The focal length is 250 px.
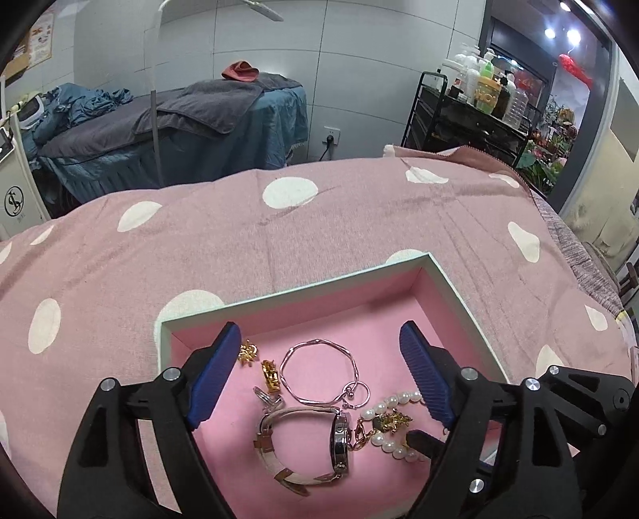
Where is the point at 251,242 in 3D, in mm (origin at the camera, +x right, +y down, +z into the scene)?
(-67, -15, 237)

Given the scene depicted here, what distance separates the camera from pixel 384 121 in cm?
107.5

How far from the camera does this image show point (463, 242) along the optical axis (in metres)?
0.244

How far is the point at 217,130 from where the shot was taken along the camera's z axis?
567 millimetres

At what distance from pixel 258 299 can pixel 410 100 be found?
1231mm

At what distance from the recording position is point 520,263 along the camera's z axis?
223 mm

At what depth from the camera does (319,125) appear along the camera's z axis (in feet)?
3.813

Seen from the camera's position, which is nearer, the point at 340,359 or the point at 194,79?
the point at 340,359

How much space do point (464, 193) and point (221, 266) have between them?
1.097ft

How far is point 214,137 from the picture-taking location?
0.587m

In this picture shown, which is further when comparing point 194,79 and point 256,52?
point 194,79

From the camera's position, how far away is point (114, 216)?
243mm

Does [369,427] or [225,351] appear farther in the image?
[369,427]

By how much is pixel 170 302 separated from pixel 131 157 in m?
0.768

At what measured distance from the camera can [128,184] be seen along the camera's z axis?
0.701 meters

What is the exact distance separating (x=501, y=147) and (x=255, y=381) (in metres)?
0.904

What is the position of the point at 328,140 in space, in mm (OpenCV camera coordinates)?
(49, -628, 1214)
